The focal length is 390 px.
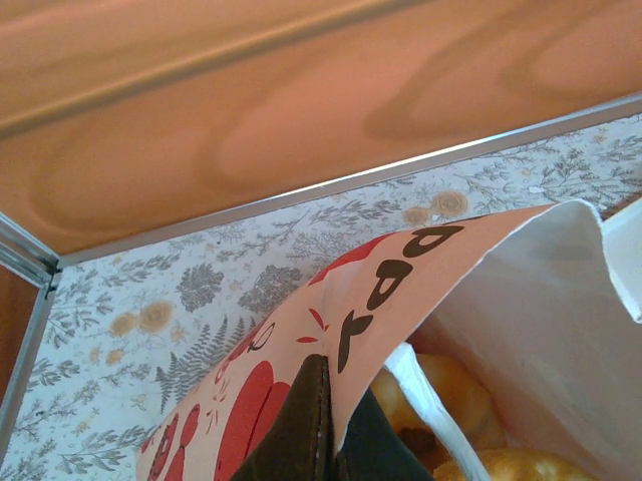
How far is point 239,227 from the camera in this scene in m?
0.495

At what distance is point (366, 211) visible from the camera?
18.22 inches

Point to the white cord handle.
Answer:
(421,396)

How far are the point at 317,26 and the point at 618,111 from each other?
38.0 cm

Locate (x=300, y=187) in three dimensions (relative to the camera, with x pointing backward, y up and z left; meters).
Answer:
(-0.533, 0.070, 0.029)

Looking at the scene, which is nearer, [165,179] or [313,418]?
[313,418]

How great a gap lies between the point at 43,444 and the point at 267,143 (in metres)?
0.392

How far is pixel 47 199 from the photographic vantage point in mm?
489

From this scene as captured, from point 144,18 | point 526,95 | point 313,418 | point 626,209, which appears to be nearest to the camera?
point 313,418

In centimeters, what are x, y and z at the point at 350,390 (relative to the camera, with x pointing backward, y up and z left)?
(-7.2, -2.8, -0.5)

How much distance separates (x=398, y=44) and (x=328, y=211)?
0.198 m

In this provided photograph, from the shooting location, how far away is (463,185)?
1.487 feet

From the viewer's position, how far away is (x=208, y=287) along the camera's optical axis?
1.480ft

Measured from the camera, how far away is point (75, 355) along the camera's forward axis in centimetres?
43.6

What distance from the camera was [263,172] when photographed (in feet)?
1.666

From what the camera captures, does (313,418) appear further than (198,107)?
No

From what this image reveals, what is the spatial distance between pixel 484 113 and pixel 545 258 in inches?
17.54

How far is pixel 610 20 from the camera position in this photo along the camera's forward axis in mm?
419
